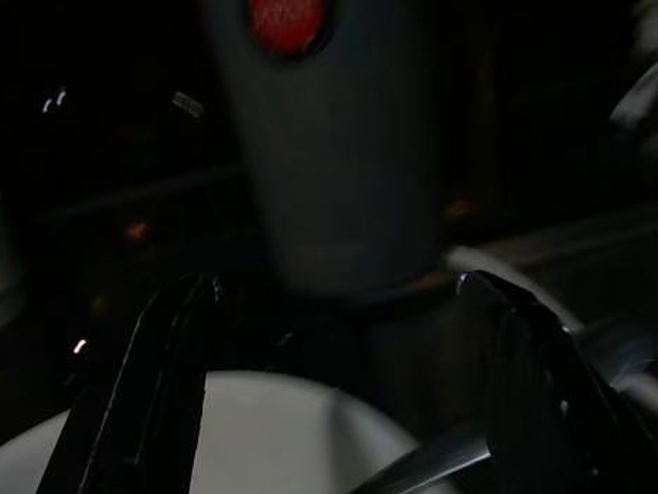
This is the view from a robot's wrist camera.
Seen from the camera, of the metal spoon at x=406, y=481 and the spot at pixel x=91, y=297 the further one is the spot at pixel x=91, y=297.
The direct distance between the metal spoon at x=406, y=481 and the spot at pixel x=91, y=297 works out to 337 mm.
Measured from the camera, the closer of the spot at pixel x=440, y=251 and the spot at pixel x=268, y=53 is the spot at pixel x=268, y=53.
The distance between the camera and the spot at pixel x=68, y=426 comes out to 68 mm.
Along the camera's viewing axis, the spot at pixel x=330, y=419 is 191 mm out.
